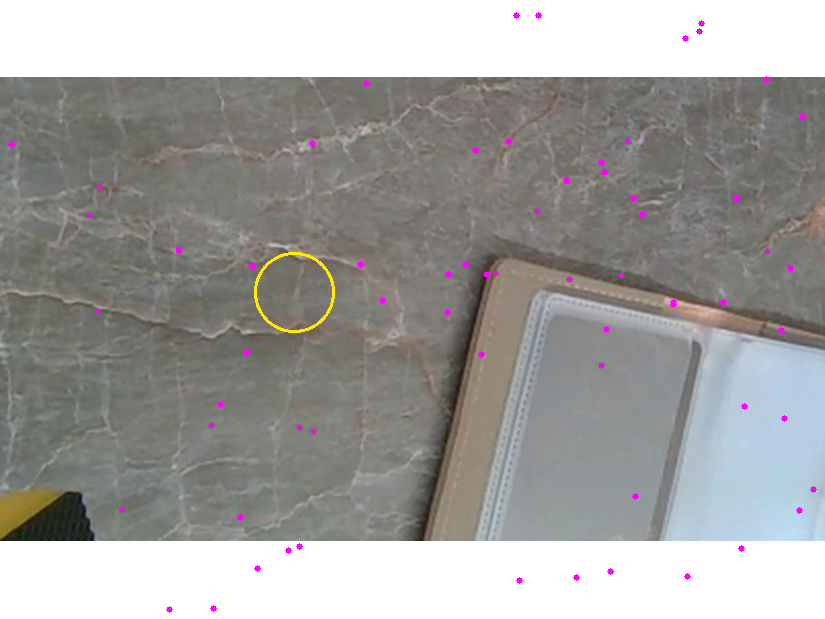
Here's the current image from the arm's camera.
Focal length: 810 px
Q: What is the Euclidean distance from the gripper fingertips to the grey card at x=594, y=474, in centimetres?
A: About 14.4 centimetres.
